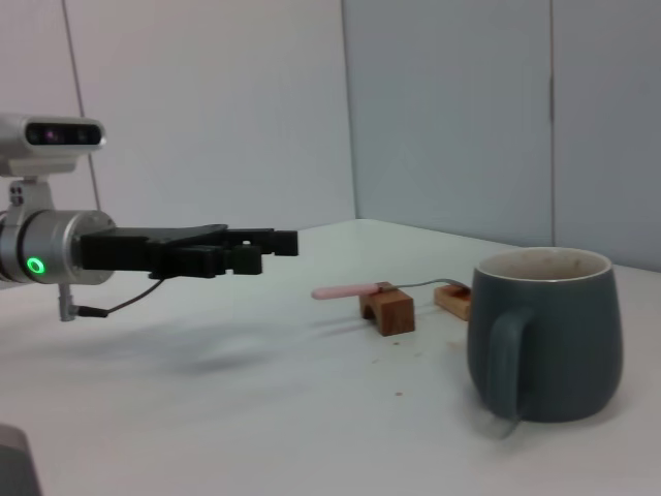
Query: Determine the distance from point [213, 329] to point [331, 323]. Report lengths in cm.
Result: Approximately 11.1 centimetres.
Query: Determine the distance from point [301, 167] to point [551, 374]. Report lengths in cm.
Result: Approximately 70.2 centimetres.
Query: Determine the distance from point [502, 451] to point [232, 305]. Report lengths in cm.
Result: Approximately 36.9 centimetres.
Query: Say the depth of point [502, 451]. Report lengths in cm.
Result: Somewhere near 34.7 centimetres.
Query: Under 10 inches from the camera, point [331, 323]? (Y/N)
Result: N
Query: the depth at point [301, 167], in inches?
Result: Maybe 39.6 inches.
